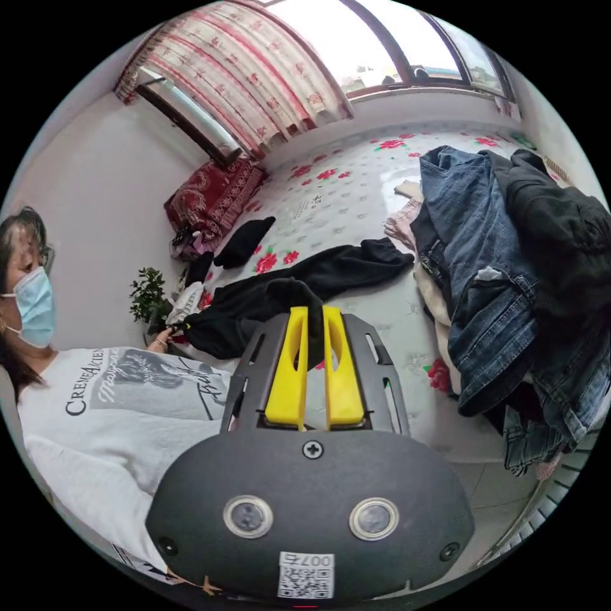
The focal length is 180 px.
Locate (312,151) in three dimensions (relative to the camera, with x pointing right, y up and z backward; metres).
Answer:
(0.087, 1.553, -1.337)

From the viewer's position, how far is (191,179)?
1167 mm

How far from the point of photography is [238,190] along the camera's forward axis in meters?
1.429

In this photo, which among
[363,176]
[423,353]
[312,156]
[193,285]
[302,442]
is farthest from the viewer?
[312,156]

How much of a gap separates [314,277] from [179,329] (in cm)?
84.4

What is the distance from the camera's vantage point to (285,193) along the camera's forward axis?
3.864 ft

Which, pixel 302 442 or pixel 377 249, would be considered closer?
pixel 302 442

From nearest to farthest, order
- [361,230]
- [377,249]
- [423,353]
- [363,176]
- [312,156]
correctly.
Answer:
[423,353] → [377,249] → [361,230] → [363,176] → [312,156]

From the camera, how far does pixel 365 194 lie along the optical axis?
0.730m

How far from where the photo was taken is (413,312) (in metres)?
0.429

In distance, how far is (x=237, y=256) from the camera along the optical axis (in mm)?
936

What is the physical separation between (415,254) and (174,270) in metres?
1.951

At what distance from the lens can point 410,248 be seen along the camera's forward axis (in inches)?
19.93

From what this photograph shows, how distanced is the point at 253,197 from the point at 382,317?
1.694m

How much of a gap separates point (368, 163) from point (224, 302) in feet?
3.882

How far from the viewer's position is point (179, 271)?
1.539 m

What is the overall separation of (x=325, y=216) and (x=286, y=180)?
0.860 m

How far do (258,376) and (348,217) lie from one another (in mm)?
803

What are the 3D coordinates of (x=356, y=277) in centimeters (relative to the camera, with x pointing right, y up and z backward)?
(16.2, 10.5, -53.8)

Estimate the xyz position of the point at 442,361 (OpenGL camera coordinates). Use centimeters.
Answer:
(33.0, -12.1, -34.4)

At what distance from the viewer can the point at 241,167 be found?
4.610ft

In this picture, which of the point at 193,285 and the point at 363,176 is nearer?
the point at 363,176

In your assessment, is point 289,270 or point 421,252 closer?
point 421,252
